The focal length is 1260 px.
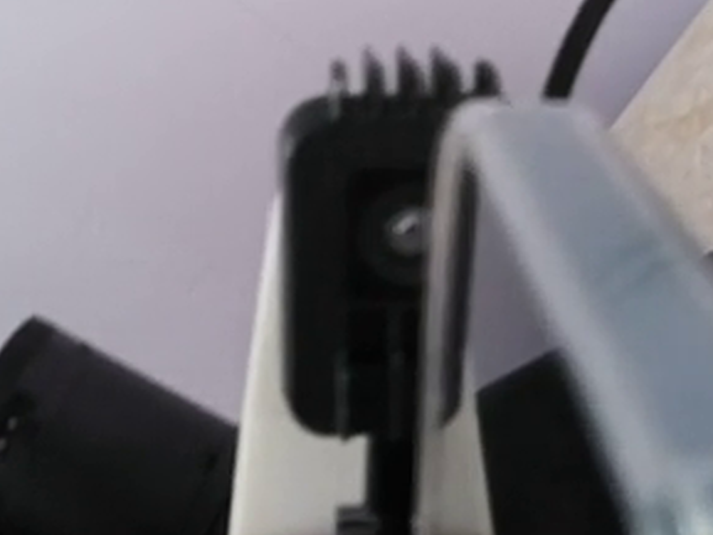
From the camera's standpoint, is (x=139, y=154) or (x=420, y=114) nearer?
(x=420, y=114)

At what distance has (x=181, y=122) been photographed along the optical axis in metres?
0.753

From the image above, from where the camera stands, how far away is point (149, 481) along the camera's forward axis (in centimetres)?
25.8

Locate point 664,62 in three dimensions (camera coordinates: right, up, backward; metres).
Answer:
(0.180, 0.121, -0.722)

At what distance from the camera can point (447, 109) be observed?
0.164m

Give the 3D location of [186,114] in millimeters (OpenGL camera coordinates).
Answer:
(-102, 92, -752)

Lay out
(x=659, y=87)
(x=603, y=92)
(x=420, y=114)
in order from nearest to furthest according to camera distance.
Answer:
1. (x=420, y=114)
2. (x=659, y=87)
3. (x=603, y=92)

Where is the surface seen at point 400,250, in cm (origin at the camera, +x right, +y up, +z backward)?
(0.6, 0.2, -17.1)

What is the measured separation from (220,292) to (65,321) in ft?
0.328

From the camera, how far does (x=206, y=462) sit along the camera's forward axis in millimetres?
267

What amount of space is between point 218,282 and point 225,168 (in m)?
0.073

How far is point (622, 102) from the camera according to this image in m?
0.768

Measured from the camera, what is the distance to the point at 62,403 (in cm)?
26.1

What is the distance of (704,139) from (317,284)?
1.618ft

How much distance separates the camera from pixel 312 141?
16.3cm

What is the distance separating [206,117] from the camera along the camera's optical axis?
75.4 centimetres

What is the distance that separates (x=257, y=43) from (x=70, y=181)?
0.460 ft

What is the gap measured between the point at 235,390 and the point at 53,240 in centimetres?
15.1

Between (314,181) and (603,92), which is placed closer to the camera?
(314,181)

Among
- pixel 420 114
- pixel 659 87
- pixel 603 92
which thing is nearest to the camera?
pixel 420 114

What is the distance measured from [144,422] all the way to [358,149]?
0.397 feet

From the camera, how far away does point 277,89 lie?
0.755 metres
